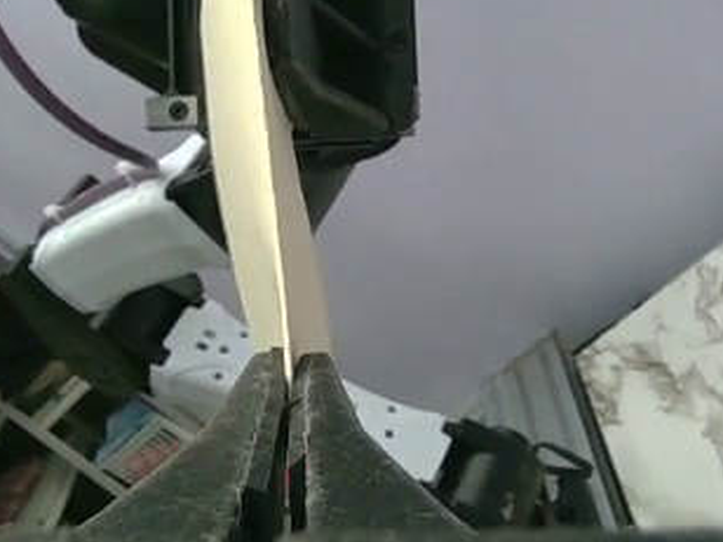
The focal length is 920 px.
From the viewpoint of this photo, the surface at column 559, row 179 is 82 cm away.
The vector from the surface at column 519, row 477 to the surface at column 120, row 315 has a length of 27 cm.
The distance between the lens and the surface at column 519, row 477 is 58 cm.
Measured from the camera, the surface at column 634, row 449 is 70 cm away.
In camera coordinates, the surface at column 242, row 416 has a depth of 11 cm.
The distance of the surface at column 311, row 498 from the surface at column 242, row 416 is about 3 cm.
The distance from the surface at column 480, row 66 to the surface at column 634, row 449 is 33 cm.
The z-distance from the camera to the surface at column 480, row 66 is 77 cm.
